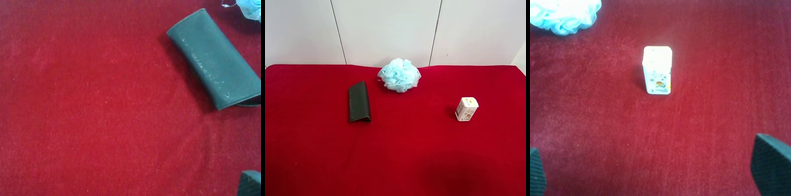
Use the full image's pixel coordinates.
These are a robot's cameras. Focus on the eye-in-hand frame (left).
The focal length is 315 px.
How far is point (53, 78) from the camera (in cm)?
47.1
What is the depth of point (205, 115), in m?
0.434
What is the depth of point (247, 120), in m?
0.428
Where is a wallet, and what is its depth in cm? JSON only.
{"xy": [214, 58], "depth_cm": 44.5}
